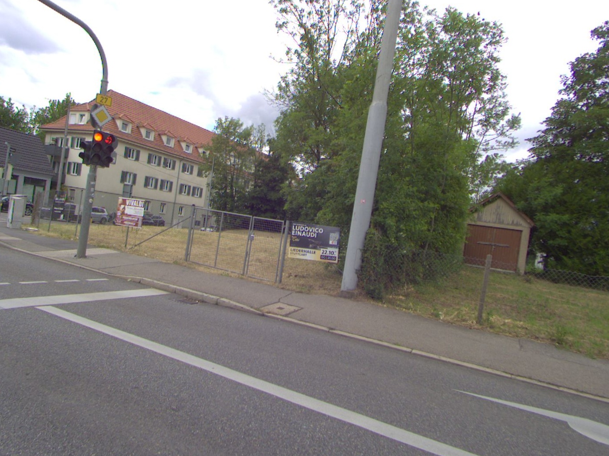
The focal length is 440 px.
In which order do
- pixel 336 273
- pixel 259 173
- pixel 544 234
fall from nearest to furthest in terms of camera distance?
pixel 336 273
pixel 544 234
pixel 259 173

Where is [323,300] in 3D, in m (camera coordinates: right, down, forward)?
(0.37, 1.45, 9.20)

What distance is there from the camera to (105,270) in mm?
9912

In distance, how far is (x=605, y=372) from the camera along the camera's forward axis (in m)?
6.77

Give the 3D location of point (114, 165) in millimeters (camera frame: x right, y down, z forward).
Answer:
(-5162, -1647, 11381)

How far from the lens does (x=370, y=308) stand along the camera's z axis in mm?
8946

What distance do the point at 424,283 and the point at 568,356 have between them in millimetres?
5583

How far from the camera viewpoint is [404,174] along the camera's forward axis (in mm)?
12118

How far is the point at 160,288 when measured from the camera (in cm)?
867

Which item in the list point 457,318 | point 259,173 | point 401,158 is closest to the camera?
point 457,318

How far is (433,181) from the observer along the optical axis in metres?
11.8

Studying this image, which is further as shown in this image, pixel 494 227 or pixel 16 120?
pixel 16 120

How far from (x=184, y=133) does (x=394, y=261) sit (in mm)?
57546

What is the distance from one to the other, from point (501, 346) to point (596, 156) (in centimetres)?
1970

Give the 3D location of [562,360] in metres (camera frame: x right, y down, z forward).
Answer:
(3.91, 1.94, 7.14)

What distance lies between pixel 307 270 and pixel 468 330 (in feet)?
19.1

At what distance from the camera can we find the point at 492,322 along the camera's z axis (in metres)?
8.76

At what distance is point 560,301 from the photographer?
13.7 meters

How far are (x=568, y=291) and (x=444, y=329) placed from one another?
12.2 m

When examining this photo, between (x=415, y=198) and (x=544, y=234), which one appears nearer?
(x=415, y=198)

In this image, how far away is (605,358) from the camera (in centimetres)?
772

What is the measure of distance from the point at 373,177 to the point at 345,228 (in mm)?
3155

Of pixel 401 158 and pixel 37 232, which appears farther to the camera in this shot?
pixel 37 232
